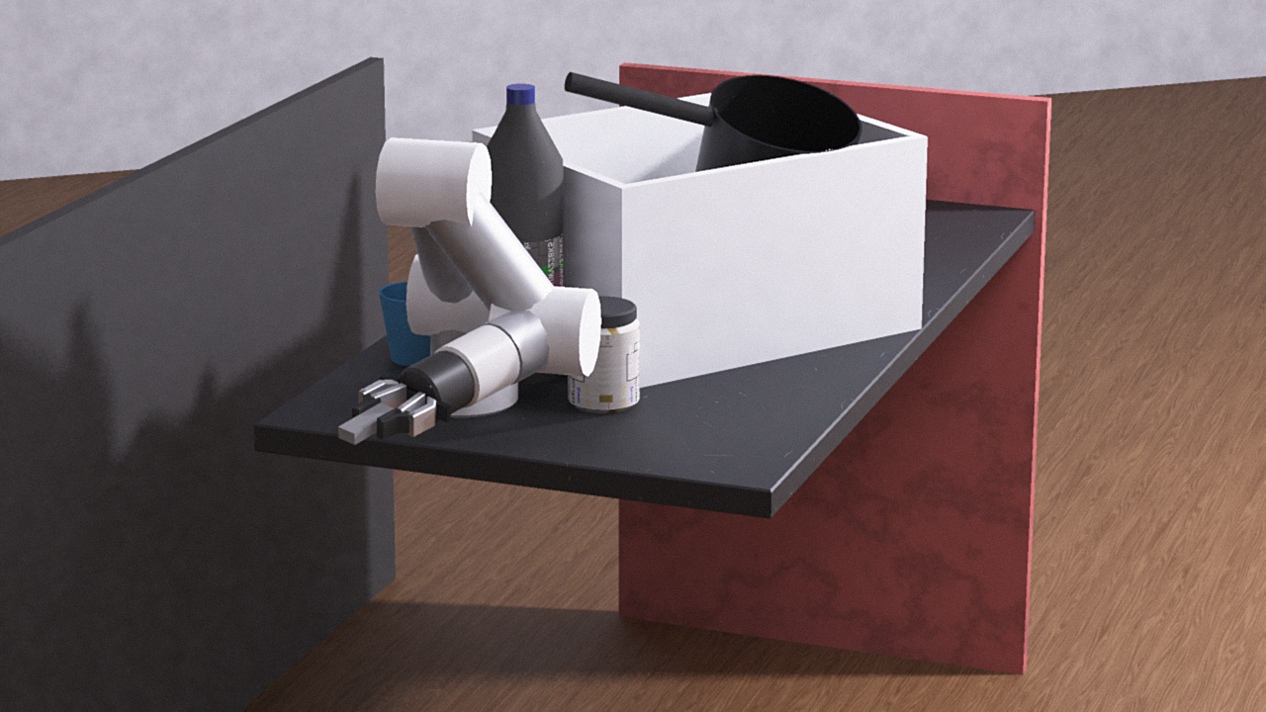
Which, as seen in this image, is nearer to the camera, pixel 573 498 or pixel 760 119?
pixel 760 119

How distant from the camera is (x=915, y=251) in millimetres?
3499

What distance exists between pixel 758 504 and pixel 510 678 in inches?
47.64

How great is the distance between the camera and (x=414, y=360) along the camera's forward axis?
3399 mm

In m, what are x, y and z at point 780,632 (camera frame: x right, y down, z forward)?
(0.201, 0.377, 4.314)

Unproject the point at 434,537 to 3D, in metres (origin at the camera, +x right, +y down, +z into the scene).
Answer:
(-0.293, 0.268, 4.681)

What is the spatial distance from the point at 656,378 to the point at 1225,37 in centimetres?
447.1

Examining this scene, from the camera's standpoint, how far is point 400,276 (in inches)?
235.08

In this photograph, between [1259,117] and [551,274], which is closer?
[551,274]

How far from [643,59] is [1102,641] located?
298.5 cm

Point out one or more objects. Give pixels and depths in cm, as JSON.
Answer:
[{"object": "jar", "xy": [611, 362], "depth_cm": 323.3}]

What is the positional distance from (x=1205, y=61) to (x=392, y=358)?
447.0 cm

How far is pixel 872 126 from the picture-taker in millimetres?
3524

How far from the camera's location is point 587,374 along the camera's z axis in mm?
3135

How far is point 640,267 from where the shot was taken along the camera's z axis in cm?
329.4

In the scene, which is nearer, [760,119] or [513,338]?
[513,338]

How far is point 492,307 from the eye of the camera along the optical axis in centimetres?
311.9

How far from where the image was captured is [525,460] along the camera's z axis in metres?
3.124
